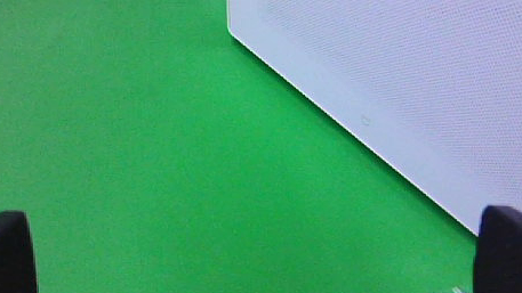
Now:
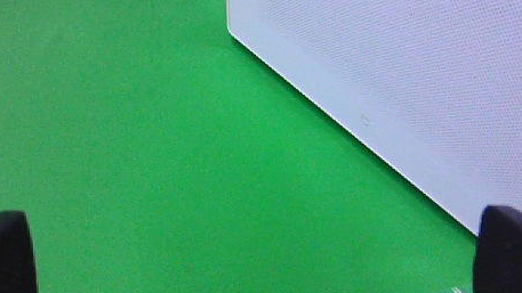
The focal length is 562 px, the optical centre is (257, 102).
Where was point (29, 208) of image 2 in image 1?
[28, 208]
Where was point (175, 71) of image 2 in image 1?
[175, 71]
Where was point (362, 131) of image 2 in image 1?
[362, 131]
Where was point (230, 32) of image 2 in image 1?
[230, 32]
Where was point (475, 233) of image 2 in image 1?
[476, 233]
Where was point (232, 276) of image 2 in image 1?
[232, 276]
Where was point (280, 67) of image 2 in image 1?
[280, 67]
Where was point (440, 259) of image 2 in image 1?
[440, 259]
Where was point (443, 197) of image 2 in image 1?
[444, 198]
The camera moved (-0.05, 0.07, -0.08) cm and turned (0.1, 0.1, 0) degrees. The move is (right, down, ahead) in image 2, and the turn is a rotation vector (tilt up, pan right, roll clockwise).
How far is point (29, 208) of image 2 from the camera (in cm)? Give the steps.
Match in image 1: (28, 208)
Lens distortion: small
With the camera's turn undone = (28, 208) rotated by (-0.1, -0.1, 0) degrees = (27, 209)
Shift in x = 27 - 29 = -2 px, too small to triangulate
Estimated depth ≈ 42.6 cm
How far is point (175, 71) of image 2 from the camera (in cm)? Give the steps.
Match in image 1: (175, 71)
Lens distortion: small
With the camera's turn undone = (175, 71) rotated by (-0.1, -0.1, 0) degrees = (174, 72)
Shift in x = 174 - 175 = -1 px, too small to triangulate
Estimated depth ≈ 53.2 cm
